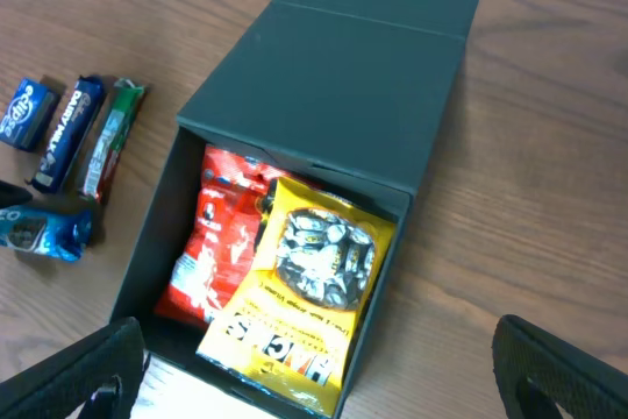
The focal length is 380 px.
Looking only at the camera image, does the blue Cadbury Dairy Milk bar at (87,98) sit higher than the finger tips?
yes
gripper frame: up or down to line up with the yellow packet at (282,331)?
down
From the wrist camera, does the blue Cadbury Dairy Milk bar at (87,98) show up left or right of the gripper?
left
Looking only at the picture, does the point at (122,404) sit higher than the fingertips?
no
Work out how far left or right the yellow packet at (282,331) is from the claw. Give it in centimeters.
left: 2.4
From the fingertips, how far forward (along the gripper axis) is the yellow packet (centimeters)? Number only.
15.0
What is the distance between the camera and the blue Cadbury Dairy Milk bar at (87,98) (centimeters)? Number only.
40.7
